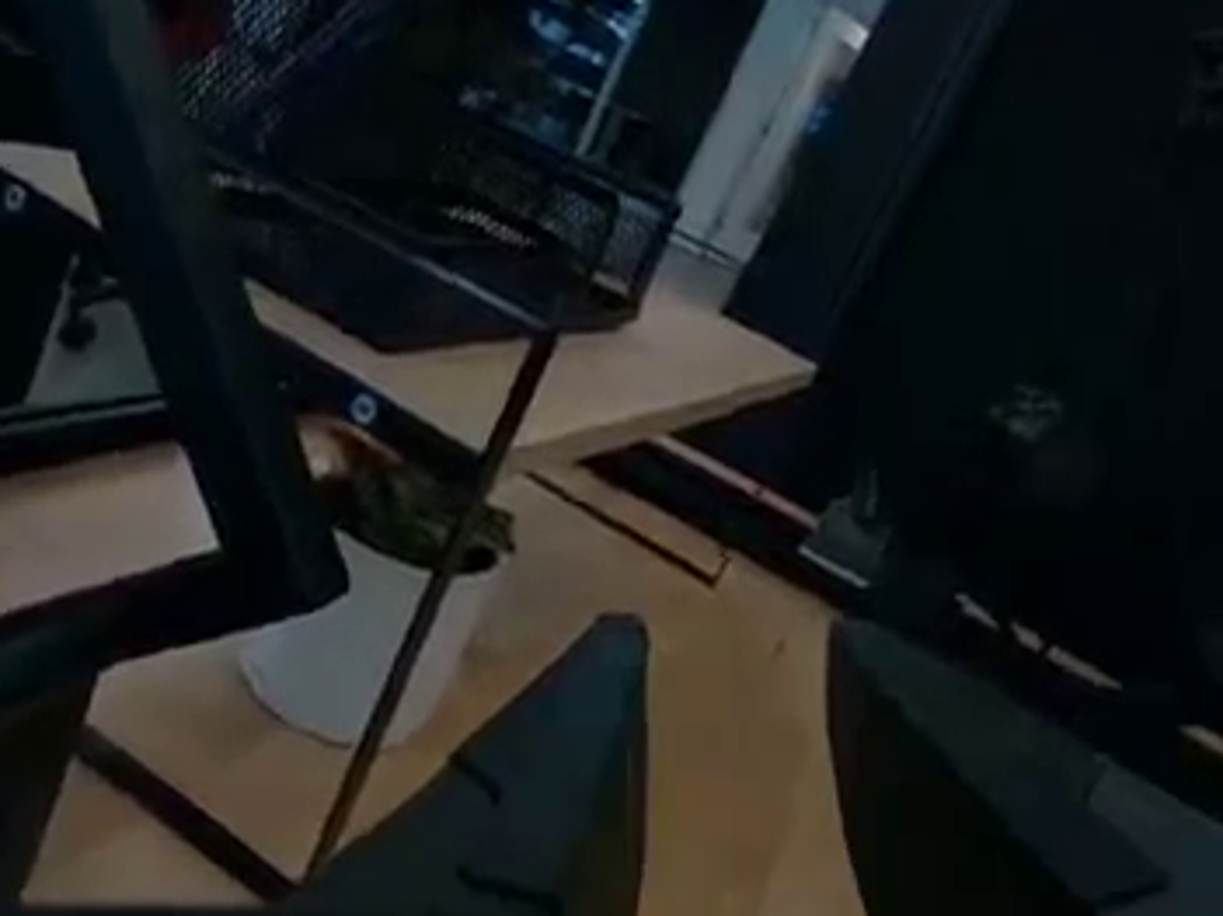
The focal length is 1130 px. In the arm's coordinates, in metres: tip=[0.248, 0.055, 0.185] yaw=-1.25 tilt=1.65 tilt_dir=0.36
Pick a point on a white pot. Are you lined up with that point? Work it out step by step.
White pot: pixel (315, 656)
Where the gripper would land, going straight down: below the picture
Gap right in the picture ≈ -0.057 m
Gap up in the picture ≈ 0.262 m
Picture right, in the arm's axes = (cos(yaw), sin(yaw)) = (cos(-1.25), sin(-1.25)) = (0.315, -0.949)
Picture up, in the arm's axes = (-sin(yaw), cos(yaw)) = (0.949, 0.315)
Move = gap right * picture right + gap up * picture up = -0.057 * (0.315, -0.949) + 0.262 * (0.949, 0.315) = (0.231, 0.137) m
New position = tip + move = (0.248, 0.055) + (0.231, 0.137) = (0.479, 0.192) m
Distance to move = sqrt(0.231^2 + 0.137^2) = 0.269 m
Lined up (within 0.02 m)? 0.269 >= 0.02, so no
